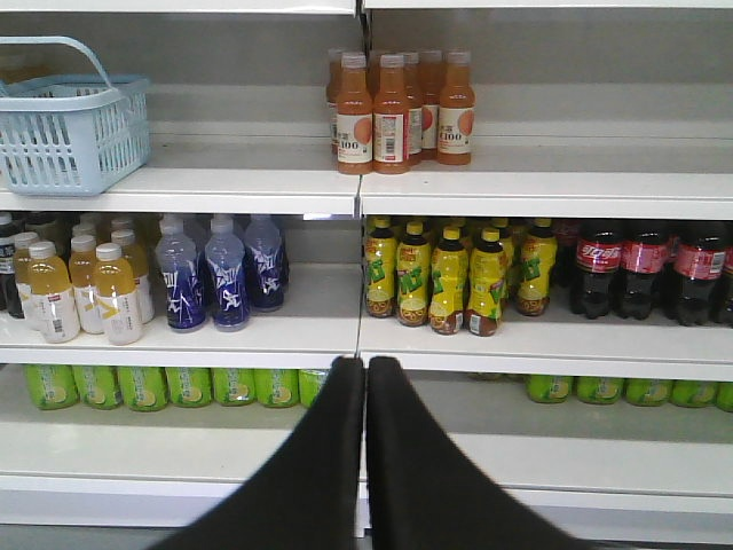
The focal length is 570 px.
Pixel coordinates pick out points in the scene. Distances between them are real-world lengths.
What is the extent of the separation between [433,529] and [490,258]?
960 mm

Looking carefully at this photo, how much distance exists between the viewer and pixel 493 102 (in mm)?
1165

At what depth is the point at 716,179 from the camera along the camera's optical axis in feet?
3.12

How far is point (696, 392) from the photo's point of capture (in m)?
1.22

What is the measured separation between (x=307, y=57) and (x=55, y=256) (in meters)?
0.60

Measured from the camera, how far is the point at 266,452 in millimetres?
1147

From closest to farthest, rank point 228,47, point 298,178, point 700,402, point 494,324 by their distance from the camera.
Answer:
point 298,178 < point 494,324 < point 228,47 < point 700,402

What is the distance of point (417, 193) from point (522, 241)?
294 millimetres

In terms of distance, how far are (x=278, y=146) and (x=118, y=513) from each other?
0.81m

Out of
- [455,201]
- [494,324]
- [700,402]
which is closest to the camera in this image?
[455,201]

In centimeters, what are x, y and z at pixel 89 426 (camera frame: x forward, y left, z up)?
(121.1, 58.0, -35.8)

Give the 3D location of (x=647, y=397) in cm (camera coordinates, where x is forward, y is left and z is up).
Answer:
(123.4, -61.5, -30.2)

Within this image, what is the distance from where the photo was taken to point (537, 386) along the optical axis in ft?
4.09

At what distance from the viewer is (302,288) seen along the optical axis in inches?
48.90

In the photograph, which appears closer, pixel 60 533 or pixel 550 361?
pixel 550 361

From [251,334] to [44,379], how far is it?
50.2 centimetres

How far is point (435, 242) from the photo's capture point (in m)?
1.04

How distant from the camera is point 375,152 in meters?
0.99

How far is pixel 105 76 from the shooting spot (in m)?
0.87

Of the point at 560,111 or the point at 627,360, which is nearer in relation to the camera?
the point at 627,360

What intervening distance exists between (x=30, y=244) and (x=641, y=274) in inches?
44.33

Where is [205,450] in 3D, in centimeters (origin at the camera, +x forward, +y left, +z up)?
(115.2, 31.9, -39.1)

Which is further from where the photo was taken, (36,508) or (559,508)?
(36,508)
